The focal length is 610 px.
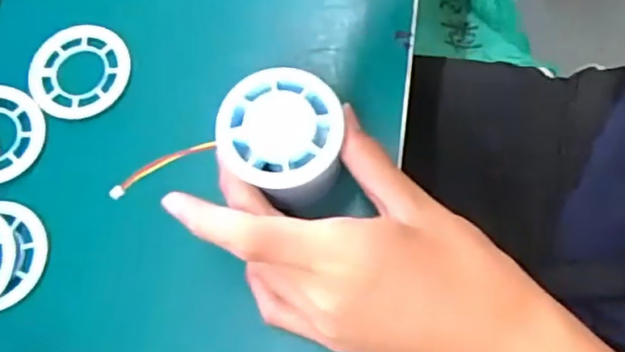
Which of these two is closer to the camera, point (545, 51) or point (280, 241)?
point (280, 241)

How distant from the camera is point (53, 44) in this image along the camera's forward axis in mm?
357

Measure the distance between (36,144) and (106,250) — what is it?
7.3cm

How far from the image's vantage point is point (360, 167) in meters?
0.281

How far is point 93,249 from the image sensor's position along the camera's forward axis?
0.328 metres

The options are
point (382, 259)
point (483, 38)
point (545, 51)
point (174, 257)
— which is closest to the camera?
point (382, 259)

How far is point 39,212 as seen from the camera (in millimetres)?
330

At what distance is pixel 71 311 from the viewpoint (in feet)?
1.050

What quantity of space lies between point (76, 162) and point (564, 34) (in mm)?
1048

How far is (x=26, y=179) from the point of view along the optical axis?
13.15 inches

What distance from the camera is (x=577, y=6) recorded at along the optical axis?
1.148m

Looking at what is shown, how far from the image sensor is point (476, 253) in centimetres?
26.2

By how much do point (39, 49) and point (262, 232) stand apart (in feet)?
0.649

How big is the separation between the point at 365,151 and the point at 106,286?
156mm

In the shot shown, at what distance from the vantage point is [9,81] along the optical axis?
34.9cm

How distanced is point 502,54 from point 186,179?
80.4 cm

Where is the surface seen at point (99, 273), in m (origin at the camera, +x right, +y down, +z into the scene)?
(-0.113, 0.052, 0.326)

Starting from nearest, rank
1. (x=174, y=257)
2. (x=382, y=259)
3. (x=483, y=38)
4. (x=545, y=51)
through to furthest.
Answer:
(x=382, y=259) → (x=174, y=257) → (x=483, y=38) → (x=545, y=51)

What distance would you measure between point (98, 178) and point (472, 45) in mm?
815

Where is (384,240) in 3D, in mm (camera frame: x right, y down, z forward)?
(30, 26, 251)

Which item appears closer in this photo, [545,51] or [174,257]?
[174,257]

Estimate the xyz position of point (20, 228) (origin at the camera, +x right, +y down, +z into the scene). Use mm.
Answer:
(-156, 28, 326)

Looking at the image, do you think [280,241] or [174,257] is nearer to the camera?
[280,241]
